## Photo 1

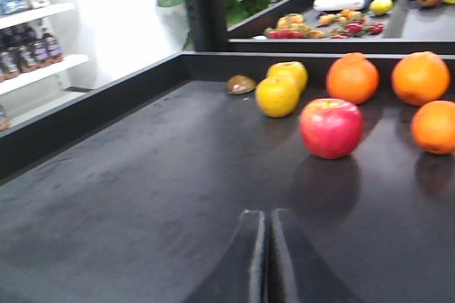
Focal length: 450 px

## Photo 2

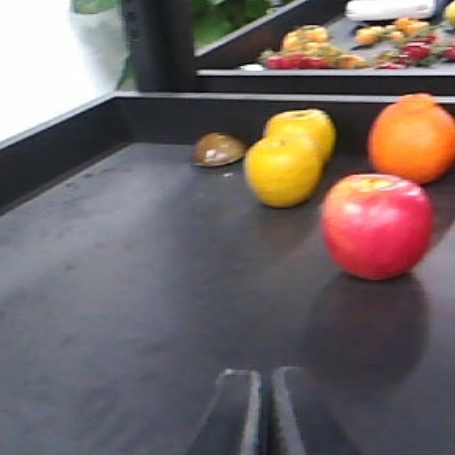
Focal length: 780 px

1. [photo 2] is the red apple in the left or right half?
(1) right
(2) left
(1) right
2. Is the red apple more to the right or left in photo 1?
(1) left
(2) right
(2) right
